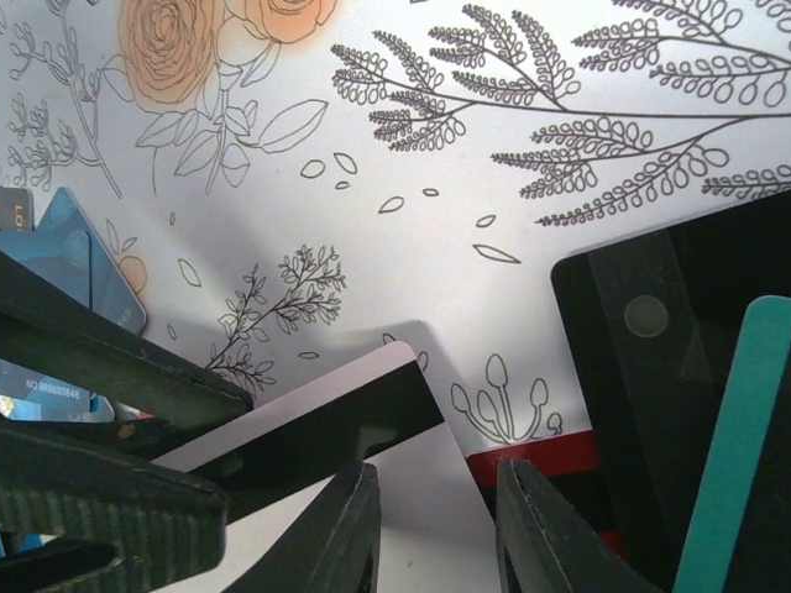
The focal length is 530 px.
Q: Which direction along the image's vertical axis must the gripper shift to point at the thin card located at (52, 253)?
A: Up
Q: Operator question: is the thin card located at (52, 253) on the right of the gripper?
A: No
Q: tcp to the thin card located at (52, 253) along the approach axis, how far
I need it in inches.
A: 3.0 inches
